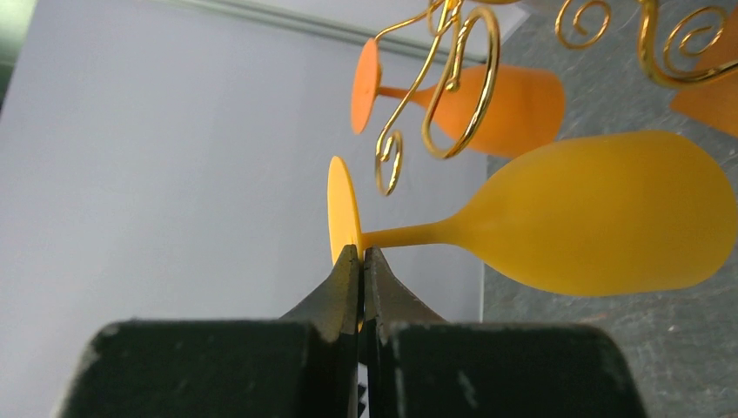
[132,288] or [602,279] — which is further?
[132,288]

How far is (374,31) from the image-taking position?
0.84 metres

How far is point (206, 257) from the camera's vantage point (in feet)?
2.33

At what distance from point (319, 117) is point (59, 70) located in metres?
0.49

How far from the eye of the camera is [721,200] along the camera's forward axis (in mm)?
148

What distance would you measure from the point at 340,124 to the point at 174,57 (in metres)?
0.36

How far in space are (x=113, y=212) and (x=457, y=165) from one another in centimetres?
70.4

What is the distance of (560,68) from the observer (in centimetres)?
59.9

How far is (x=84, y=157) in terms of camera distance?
68.7 cm

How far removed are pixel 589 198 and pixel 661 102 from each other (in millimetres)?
376

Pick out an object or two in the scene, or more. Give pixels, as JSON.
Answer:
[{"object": "yellow wine glass", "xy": [609, 218]}]

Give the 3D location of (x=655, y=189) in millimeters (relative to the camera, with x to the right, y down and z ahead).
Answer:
(115, -8, 149)

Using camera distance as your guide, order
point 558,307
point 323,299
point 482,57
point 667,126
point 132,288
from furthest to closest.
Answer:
point 482,57, point 132,288, point 558,307, point 667,126, point 323,299

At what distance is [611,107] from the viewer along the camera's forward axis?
1.600ft

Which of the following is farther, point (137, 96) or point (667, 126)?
point (137, 96)

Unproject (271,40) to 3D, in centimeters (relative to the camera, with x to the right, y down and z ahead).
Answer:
(-20.5, -36.6, 80.8)

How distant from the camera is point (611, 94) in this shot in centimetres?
49.1

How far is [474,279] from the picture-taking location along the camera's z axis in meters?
0.83
